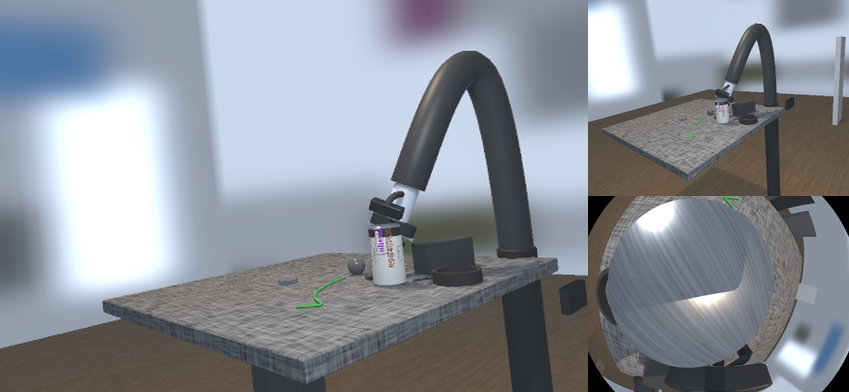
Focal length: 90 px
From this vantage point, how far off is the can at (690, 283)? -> roughly 2 cm
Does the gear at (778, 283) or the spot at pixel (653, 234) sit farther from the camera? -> the gear at (778, 283)
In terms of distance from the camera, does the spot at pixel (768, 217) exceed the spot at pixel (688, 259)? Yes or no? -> yes
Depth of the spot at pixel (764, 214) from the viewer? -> roughly 17 cm
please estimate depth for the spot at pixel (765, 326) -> roughly 27 cm
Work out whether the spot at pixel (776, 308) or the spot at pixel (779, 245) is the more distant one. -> the spot at pixel (776, 308)
